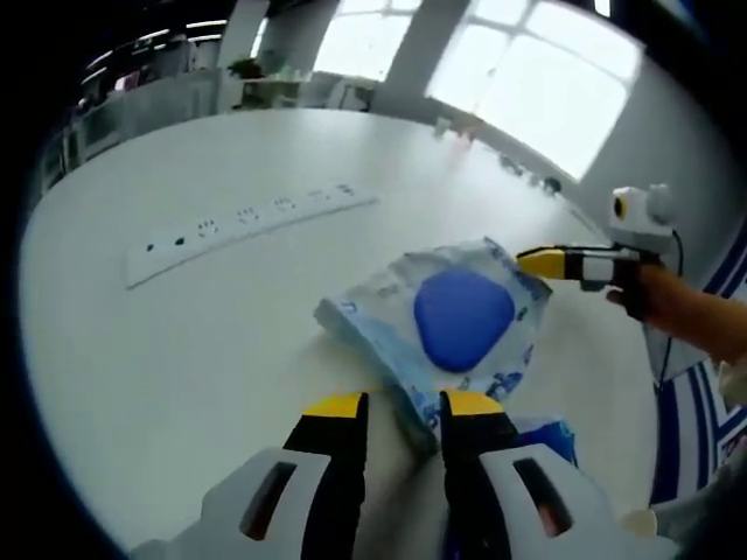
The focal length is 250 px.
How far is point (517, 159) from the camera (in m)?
1.78
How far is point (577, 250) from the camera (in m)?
0.20
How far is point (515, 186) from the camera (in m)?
0.73
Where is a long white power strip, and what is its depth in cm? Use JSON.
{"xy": [199, 236], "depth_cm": 16.1}
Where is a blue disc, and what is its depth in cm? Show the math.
Pixel: (465, 309)
Opposite edges: (422, 284), (491, 346)
Size in the image = sqrt((491 - 422)^2 + (346 - 284)^2) = 93 px
Physical size ≈ 7.2 cm
Depth = focal length * physical size / size in the image = 250 * 7.2 / 93 = 19.4 cm
